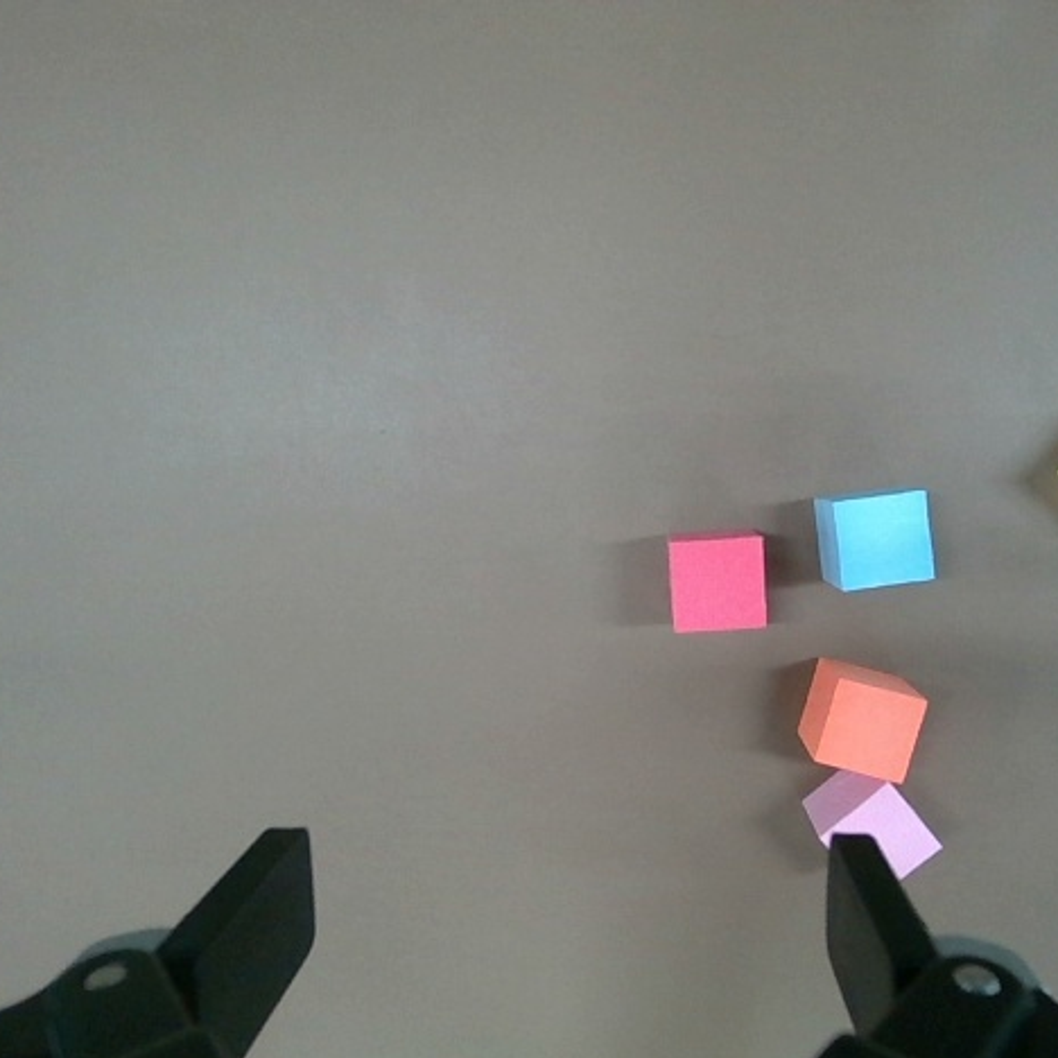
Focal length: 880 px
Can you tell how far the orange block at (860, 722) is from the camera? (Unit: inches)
22.9 in.
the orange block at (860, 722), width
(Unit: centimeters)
7.6 cm.
